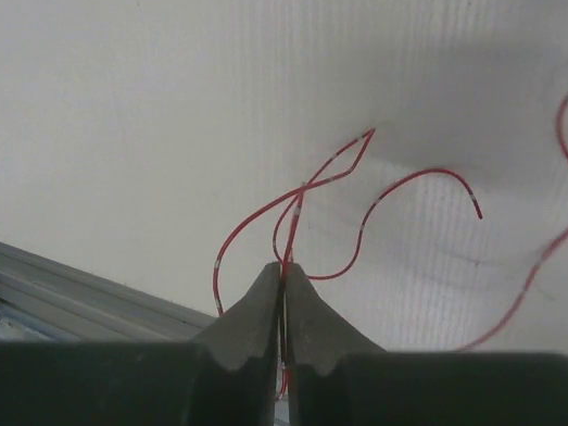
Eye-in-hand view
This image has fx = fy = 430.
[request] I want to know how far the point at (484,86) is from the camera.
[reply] 16.0 cm
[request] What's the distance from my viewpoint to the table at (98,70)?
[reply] 24.7 cm
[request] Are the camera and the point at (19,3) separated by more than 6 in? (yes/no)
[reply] yes
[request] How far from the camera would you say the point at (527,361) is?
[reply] 3.2 cm
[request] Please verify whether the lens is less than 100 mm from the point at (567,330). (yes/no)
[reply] no
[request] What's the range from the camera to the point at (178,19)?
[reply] 20.9 cm
